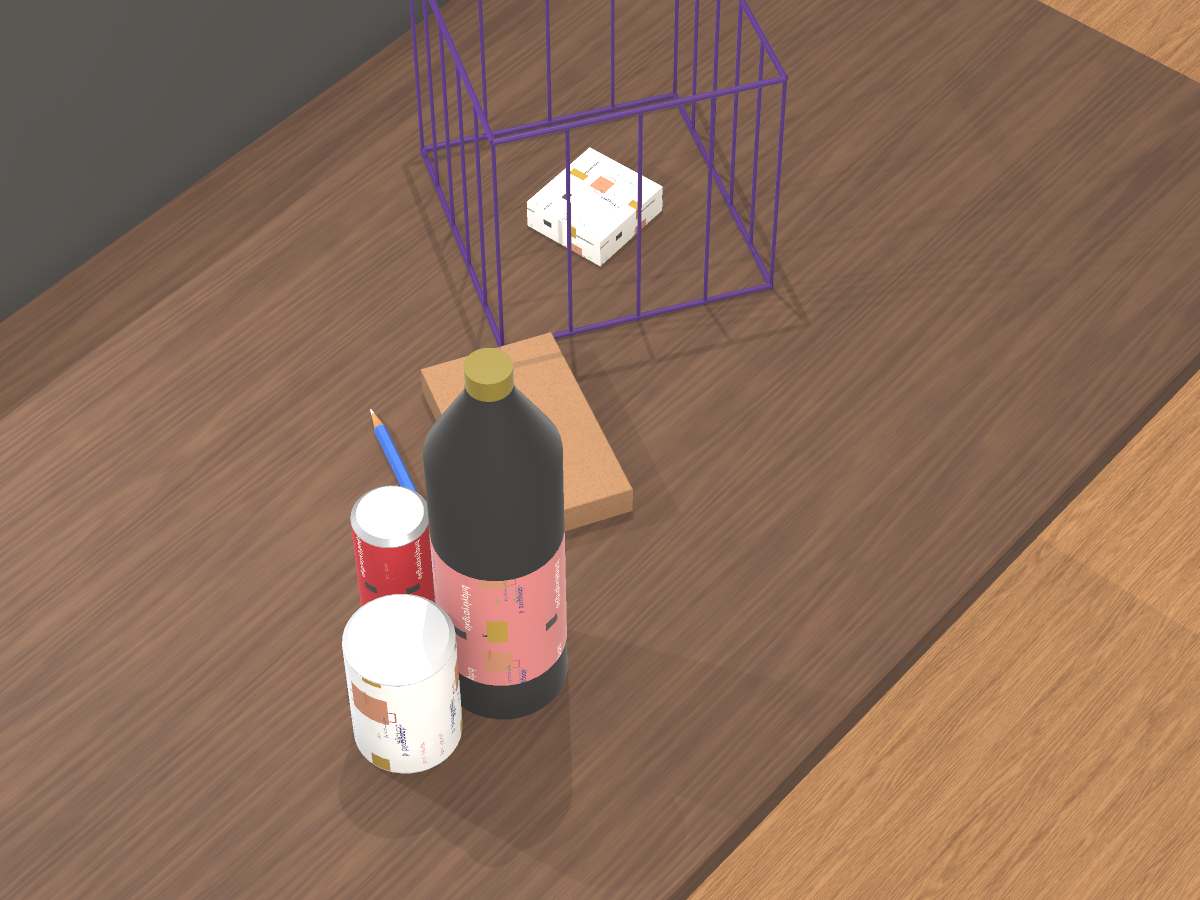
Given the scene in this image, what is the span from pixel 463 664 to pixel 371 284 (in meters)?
0.421

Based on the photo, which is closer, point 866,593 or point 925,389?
point 866,593

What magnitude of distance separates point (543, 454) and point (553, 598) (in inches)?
5.35

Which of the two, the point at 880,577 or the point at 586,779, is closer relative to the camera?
the point at 586,779

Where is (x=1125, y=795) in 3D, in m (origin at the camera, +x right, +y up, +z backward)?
(0.576, -0.379, -2.818)

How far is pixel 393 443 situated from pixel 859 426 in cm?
35.0

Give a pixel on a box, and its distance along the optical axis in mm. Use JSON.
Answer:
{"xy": [594, 206], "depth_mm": 2050}

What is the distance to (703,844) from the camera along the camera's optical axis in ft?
5.569

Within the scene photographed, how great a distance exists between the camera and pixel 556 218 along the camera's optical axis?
2042 millimetres

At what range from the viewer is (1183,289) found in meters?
2.027

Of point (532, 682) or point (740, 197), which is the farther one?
point (740, 197)

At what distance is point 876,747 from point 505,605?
1271mm

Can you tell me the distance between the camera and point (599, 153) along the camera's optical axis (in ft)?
6.857

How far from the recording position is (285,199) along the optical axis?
2097 mm

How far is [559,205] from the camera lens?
205.1 centimetres

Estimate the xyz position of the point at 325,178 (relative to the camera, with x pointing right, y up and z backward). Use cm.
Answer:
(-22.6, 22.3, -211.3)

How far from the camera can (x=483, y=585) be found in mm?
1650

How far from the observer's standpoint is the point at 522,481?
1586 millimetres
